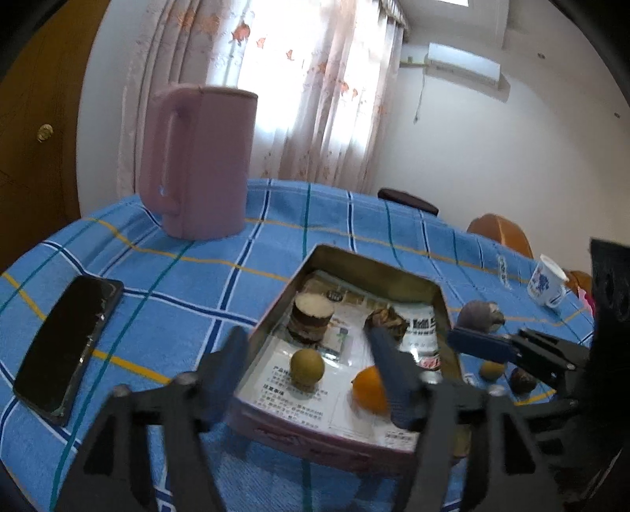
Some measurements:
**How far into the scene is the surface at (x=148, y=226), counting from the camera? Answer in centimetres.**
~30.2 centimetres

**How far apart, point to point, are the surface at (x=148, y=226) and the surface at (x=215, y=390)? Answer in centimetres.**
~33.0 centimetres

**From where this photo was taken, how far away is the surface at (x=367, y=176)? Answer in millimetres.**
~2303 millimetres

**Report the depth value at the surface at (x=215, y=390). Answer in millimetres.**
~69 millimetres

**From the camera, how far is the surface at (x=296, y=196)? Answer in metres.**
~0.425 metres

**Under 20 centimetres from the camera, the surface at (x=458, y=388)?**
Yes

